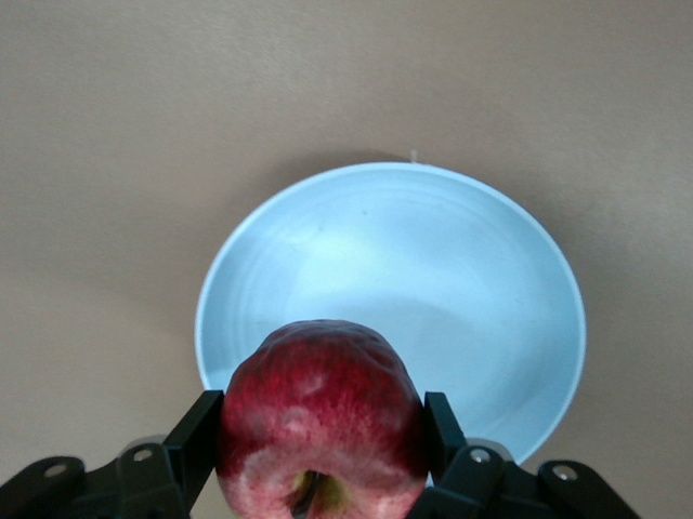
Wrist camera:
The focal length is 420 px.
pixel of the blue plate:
(455, 281)
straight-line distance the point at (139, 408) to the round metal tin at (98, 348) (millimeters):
not visible
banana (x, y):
no banana visible
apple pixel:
(321, 421)
